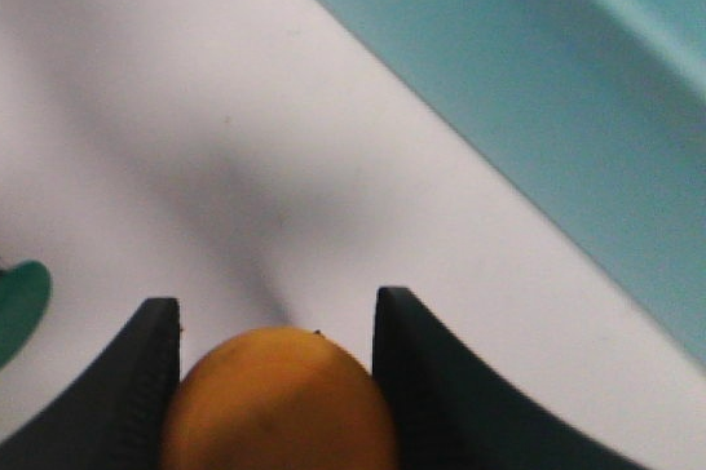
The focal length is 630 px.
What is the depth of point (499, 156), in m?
0.211
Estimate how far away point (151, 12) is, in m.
0.229
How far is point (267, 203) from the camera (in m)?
0.212
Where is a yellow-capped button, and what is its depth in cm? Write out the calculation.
Position in the image: (282, 408)
Edges: (171, 406), (387, 406)
Size in pixels = 387 - 171 = 216 px
Real size ≈ 3.3 cm
Distance = focal length × real size / size in pixels = 630 × 3.3 / 216 = 9.6 cm
